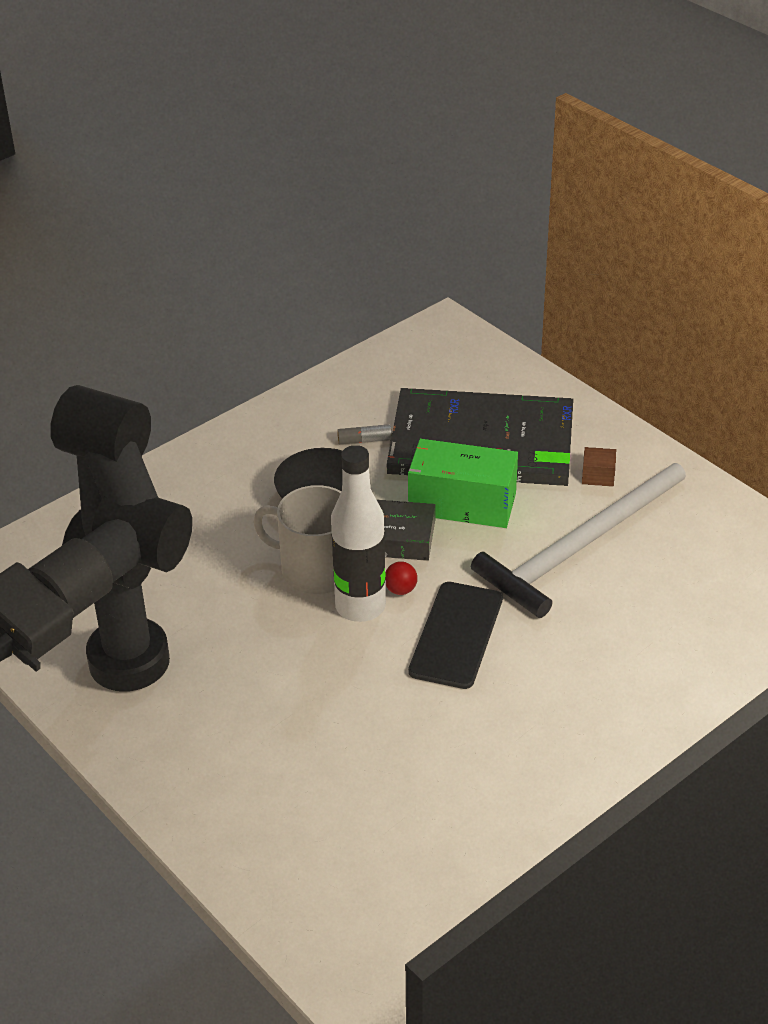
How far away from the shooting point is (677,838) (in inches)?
58.41

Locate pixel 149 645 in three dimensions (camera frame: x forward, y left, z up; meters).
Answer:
(1.889, 0.265, -0.151)

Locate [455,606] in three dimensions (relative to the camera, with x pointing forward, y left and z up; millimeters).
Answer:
(1965, -84, -111)

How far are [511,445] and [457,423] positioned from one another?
3.27 inches

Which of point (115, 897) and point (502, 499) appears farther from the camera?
point (115, 897)

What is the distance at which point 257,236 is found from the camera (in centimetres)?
417.2

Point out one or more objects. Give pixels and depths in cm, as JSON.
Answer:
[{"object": "box", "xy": [408, 529], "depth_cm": 203.5}, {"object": "mug", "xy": [301, 549], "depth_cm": 195.1}]

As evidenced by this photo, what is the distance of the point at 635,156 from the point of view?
91.87 inches

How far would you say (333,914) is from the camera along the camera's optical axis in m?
1.658

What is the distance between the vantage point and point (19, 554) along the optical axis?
6.745ft

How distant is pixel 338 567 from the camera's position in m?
1.916

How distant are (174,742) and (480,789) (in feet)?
1.110

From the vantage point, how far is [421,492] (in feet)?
6.788

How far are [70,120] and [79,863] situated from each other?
8.298 ft

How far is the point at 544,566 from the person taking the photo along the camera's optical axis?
1.996 meters

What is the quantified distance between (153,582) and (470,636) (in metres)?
0.392
